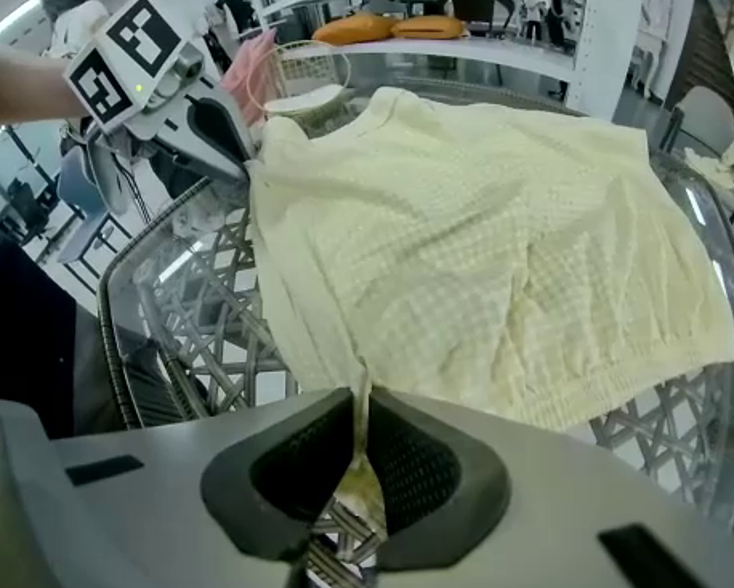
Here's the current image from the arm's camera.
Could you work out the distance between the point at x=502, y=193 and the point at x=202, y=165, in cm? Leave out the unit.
25.9
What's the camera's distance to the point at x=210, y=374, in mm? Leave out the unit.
147
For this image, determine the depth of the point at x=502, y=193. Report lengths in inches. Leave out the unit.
6.0
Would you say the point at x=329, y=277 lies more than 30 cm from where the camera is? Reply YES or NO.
NO
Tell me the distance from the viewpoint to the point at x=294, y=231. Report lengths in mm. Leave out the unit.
170
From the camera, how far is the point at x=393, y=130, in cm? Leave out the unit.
23.0
